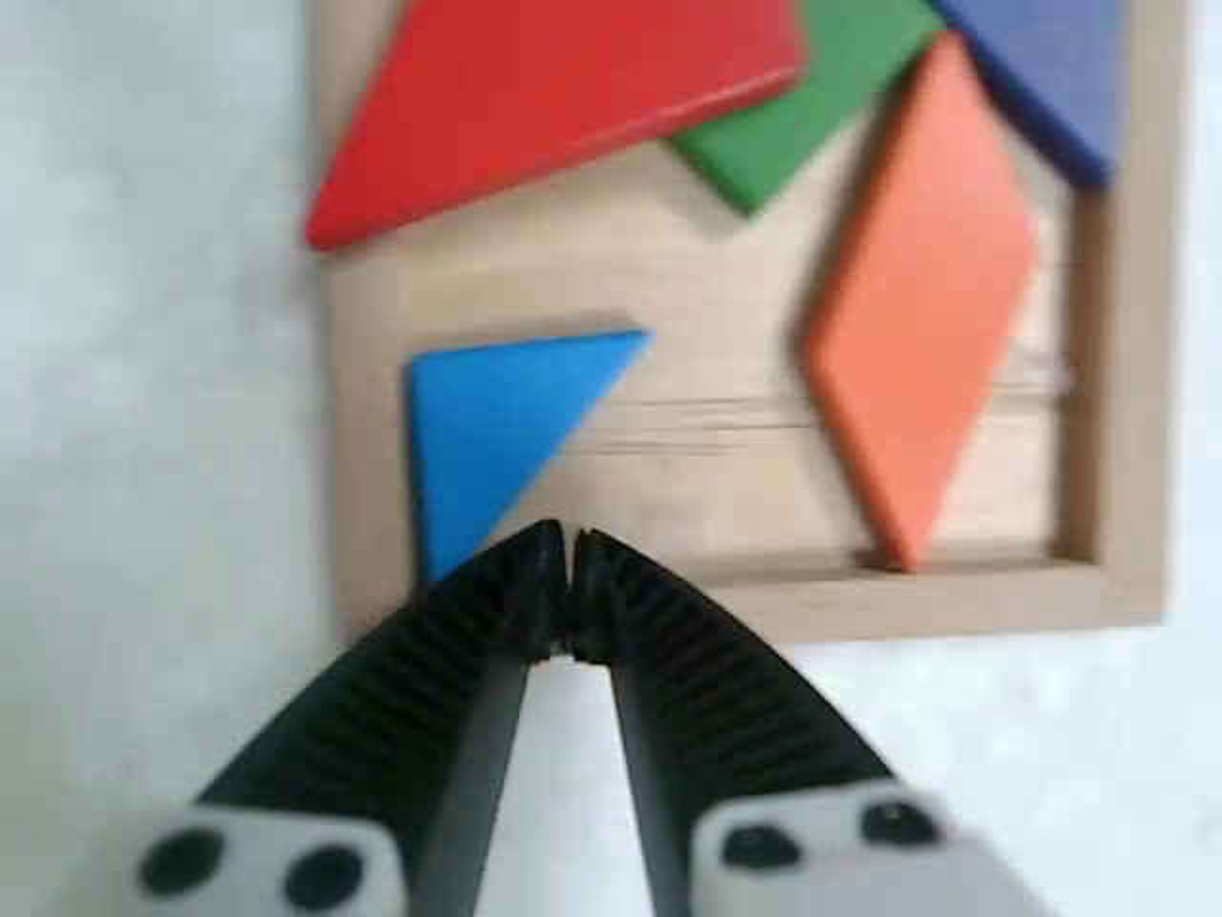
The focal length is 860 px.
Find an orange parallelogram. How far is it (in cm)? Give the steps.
Location: (927, 304)
Endpoints: (826, 264), (1010, 337)
Size in pixels = sqrt((1010 - 826)**2 + (337 - 264)**2) = 198 px
Real size ~ 3.0 cm
Depth = focal length * real size / size in pixels = 860 * 3.0 / 198 = 13.0 cm
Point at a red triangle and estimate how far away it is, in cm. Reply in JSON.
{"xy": [556, 94], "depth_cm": 12.3}
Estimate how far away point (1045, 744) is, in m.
0.137
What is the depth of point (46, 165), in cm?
14.1
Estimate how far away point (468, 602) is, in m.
0.114
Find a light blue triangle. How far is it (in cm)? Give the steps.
Location: (493, 430)
Endpoints: (413, 357), (543, 466)
Size in pixels = sqrt((543 - 413)**2 + (466 - 357)**2) = 170 px
Real size ~ 2.6 cm
Depth = focal length * real size / size in pixels = 860 * 2.6 / 170 = 13.2 cm
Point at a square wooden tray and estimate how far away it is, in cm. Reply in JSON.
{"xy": [1117, 381], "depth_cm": 13.2}
